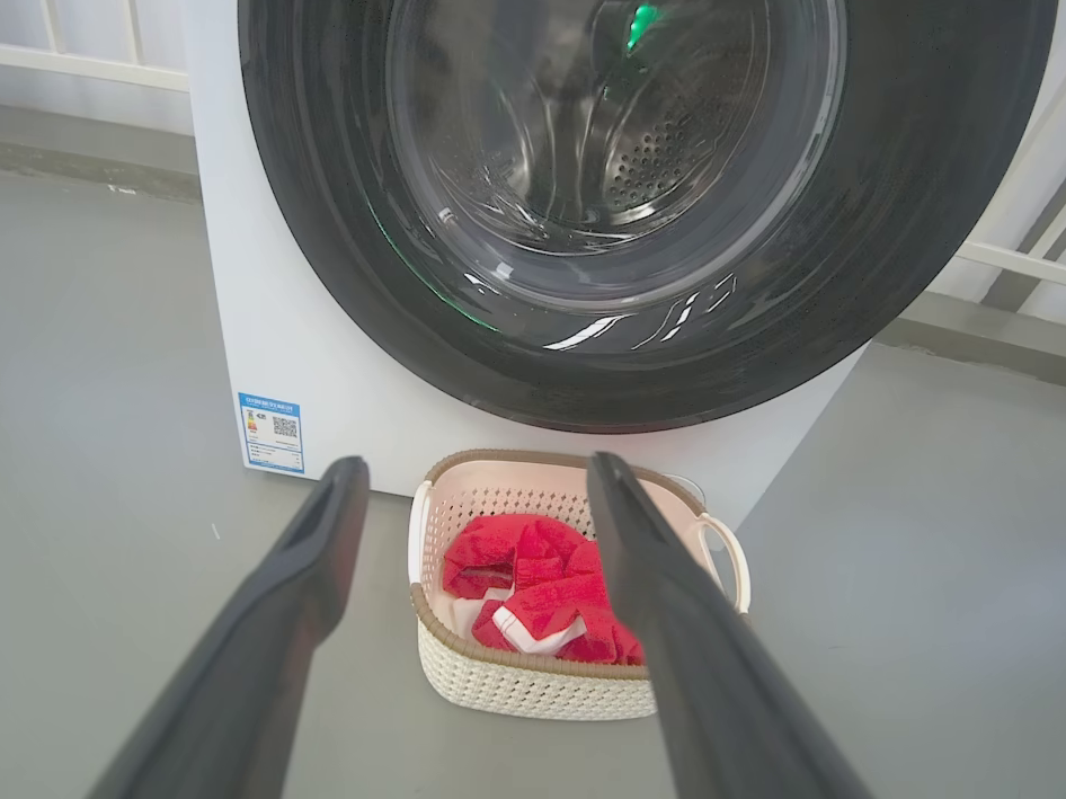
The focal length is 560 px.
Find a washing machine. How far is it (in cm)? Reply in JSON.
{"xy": [589, 203], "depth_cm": 45.5}
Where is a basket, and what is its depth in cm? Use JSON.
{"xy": [483, 481], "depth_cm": 56.7}
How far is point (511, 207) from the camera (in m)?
0.468
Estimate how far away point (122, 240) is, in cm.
99.9
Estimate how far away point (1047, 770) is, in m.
0.498
